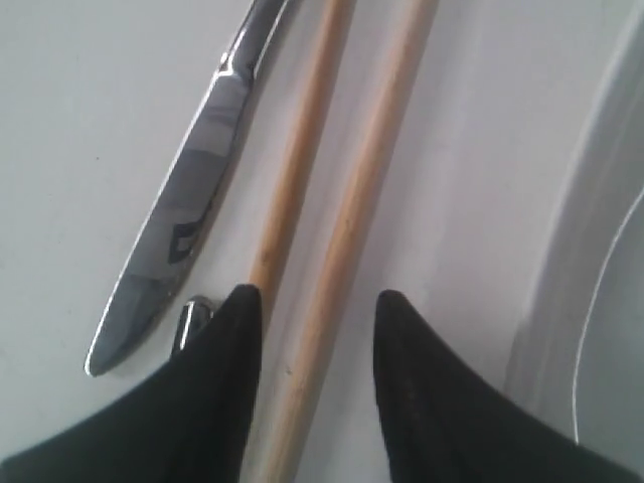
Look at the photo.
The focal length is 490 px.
the spot at 89,375 or the spot at 438,372 in front: the spot at 438,372
the spot at 197,186 distance to camera: 15.8 centimeters
the spot at 384,147 z distance from camera: 15.4 centimeters
camera-to-spot at 539,281 distance: 15.3 centimeters
the spot at 403,117 depth: 15.4 centimeters
the spot at 314,41 distance from lens: 15.3 centimeters
point-to-point distance the spot at 403,117–the spot at 89,375: 13.4 centimeters
